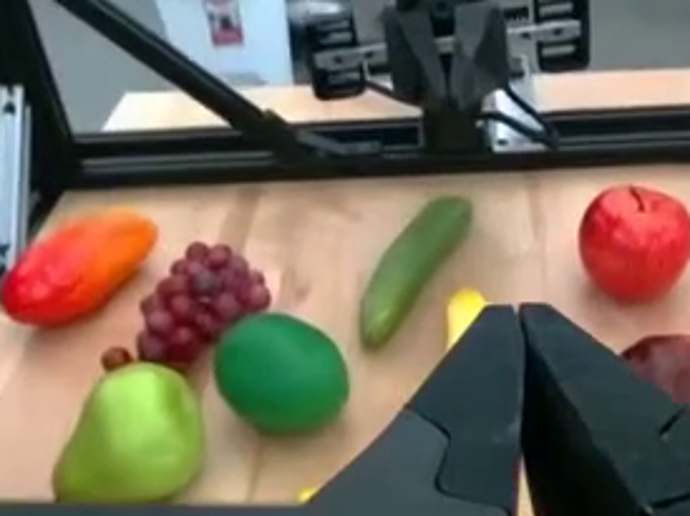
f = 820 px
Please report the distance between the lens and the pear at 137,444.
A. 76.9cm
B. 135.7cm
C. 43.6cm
C
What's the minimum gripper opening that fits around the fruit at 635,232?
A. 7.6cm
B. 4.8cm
A
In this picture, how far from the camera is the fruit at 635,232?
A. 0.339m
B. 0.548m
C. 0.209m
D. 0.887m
B
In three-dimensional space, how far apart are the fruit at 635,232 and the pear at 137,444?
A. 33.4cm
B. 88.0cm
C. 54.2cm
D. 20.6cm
A
